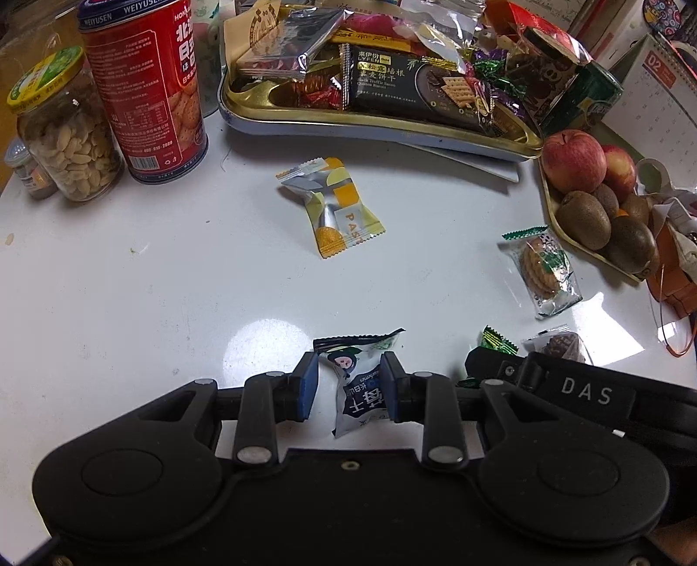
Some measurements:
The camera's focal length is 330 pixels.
Operator: Give the pixel coordinates of the red biscuit can.
Robot: column 146, row 87
Operator: The surface at column 346, row 76 to the yellow candy packet at column 333, row 207, how far?
Robot: 105 mm.
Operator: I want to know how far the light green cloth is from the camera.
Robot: No light green cloth visible.
Operator: Judging by depth only, is the surface at column 271, row 307 nearer to the viewer than the surface at column 578, row 386?
Robot: Nope.
Operator: Point to the gold tin tray.
Robot: column 375, row 124
